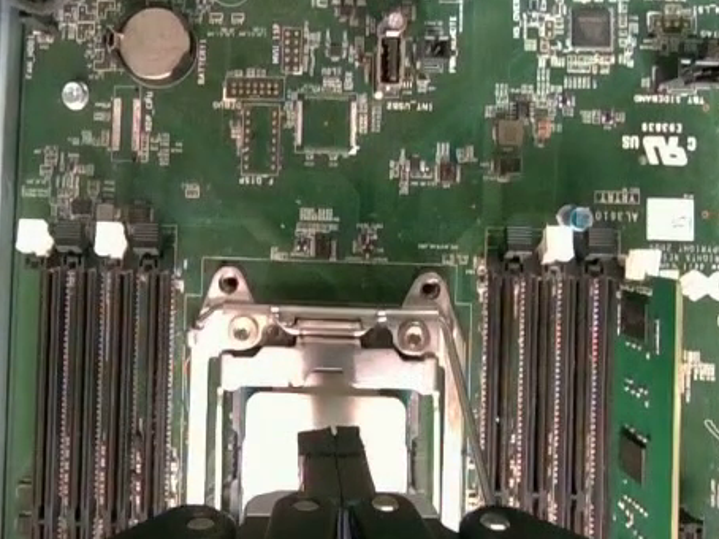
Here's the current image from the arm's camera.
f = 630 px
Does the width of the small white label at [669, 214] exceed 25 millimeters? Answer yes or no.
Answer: No
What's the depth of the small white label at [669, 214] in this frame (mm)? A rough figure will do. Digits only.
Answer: 173
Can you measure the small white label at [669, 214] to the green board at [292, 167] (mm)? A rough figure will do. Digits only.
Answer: 106
